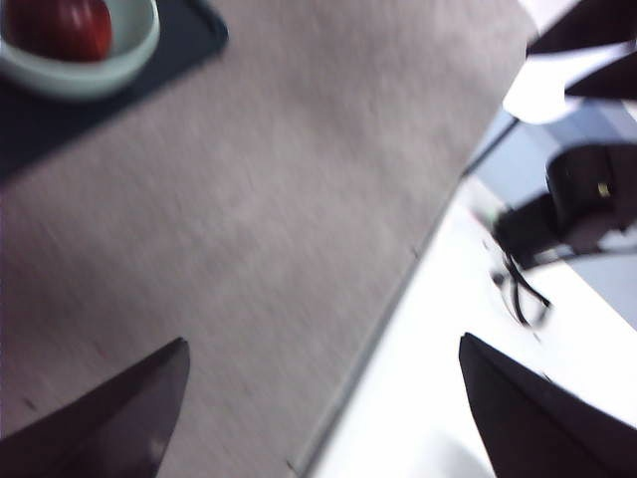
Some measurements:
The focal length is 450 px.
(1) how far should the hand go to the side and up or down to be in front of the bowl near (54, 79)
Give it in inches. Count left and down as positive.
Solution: (6.6, -2.6)
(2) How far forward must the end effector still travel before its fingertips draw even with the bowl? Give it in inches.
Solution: 7.5
